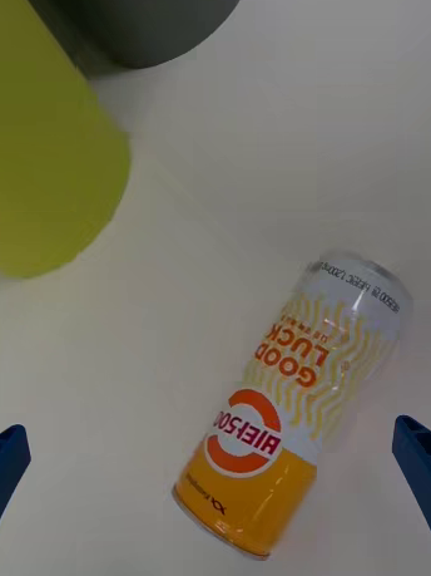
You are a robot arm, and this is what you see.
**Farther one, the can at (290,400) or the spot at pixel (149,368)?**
the spot at pixel (149,368)

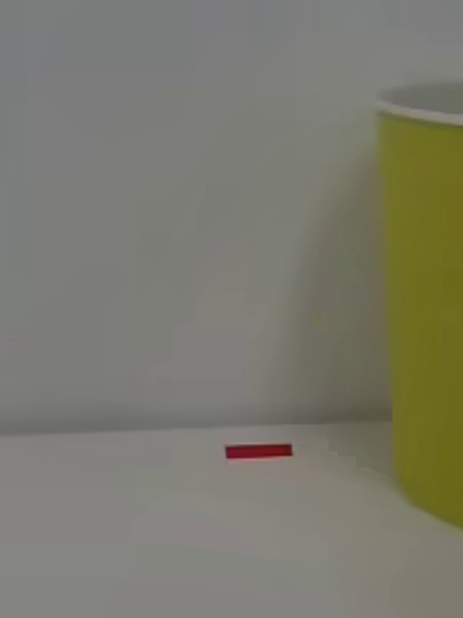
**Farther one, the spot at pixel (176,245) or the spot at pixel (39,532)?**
the spot at pixel (176,245)

